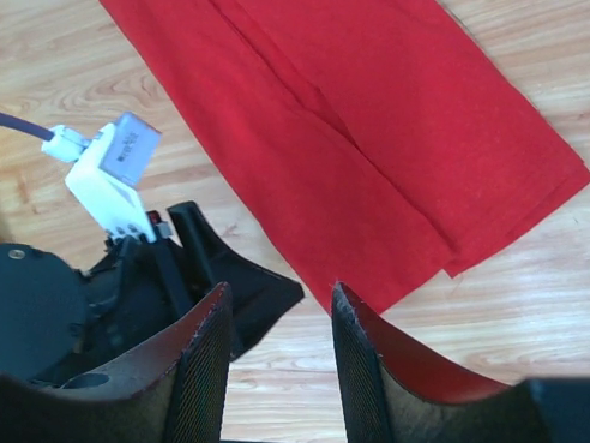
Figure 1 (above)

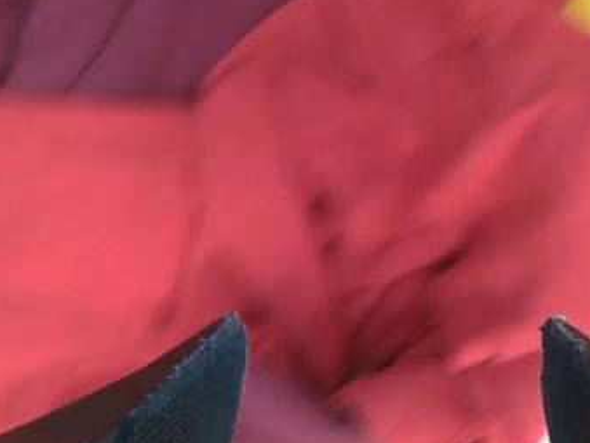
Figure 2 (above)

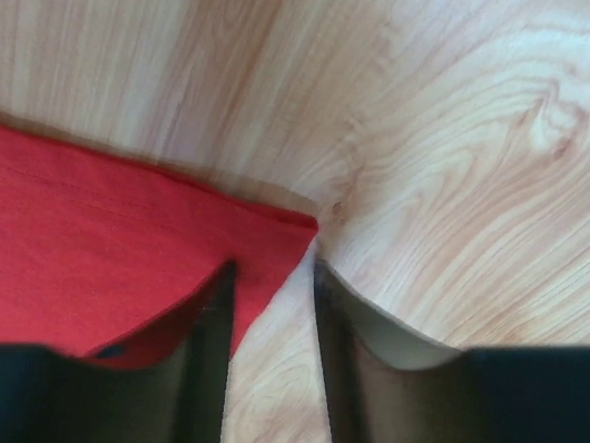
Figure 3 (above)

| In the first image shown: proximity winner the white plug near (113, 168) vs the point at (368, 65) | white plug near (113, 168) |
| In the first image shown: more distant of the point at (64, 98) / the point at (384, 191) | point at (64, 98) |
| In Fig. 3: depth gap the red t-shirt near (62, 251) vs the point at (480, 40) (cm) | 4.4 |
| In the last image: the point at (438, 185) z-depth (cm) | 12.9 |
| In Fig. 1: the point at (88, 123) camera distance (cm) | 51.2 |
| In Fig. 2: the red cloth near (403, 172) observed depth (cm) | 20.5 |
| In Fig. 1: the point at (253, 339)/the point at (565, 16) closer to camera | point at (253, 339) |
